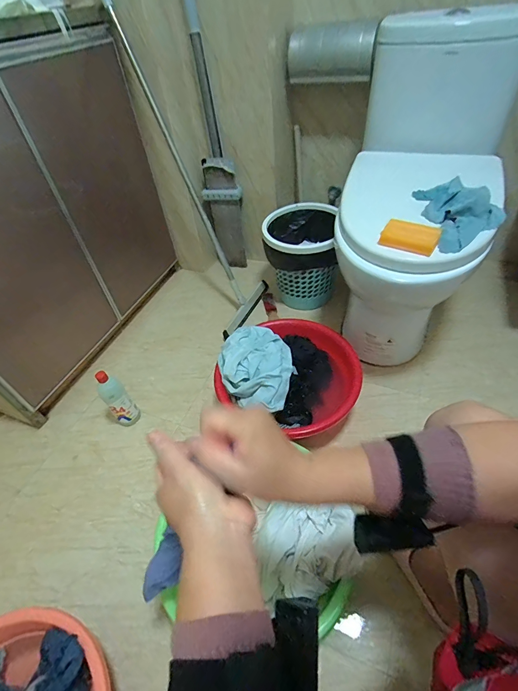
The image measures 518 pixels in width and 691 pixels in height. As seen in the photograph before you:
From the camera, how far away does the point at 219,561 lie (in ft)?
0.853

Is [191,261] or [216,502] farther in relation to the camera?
[191,261]

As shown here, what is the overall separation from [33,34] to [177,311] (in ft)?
2.473

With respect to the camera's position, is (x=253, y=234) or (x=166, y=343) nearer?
(x=166, y=343)

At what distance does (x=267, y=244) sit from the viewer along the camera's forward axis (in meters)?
1.029

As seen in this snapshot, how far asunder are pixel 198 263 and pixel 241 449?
1122 mm

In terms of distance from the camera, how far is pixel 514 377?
947 mm

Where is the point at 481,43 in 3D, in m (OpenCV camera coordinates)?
(0.485, -0.659, 0.745)

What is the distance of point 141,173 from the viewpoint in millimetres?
1156

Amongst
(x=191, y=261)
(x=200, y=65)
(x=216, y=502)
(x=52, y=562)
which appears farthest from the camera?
(x=191, y=261)

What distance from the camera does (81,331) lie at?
1040 mm

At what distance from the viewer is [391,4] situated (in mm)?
866

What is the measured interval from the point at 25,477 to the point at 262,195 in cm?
106.6

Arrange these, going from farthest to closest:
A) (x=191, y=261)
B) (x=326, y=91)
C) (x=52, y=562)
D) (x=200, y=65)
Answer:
(x=191, y=261), (x=326, y=91), (x=200, y=65), (x=52, y=562)

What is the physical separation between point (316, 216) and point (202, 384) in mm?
648

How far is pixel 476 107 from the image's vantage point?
0.983m

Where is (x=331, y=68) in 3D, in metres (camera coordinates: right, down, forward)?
(0.204, -0.780, 0.963)

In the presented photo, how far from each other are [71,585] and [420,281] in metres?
0.934

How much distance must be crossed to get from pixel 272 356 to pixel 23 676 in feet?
2.378

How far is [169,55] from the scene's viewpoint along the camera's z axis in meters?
0.905

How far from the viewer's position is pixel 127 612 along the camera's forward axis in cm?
66.5

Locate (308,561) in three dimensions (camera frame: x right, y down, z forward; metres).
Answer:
(0.081, 0.358, 0.565)

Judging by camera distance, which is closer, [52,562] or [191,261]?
[52,562]
